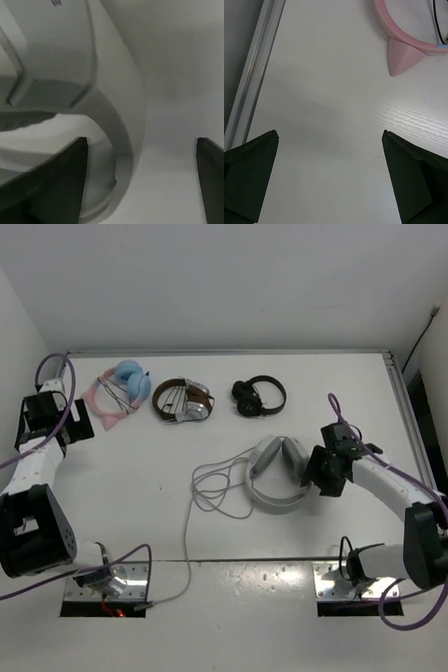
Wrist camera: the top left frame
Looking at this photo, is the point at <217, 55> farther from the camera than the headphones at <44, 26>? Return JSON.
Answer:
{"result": true}
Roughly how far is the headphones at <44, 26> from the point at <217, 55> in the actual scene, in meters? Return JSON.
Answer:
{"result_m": 0.093}
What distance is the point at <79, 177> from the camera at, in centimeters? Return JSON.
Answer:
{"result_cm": 12.7}
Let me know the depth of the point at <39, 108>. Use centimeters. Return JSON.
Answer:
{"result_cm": 11.0}
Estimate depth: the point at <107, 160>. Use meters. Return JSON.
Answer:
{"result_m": 0.176}
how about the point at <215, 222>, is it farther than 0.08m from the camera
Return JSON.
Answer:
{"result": true}
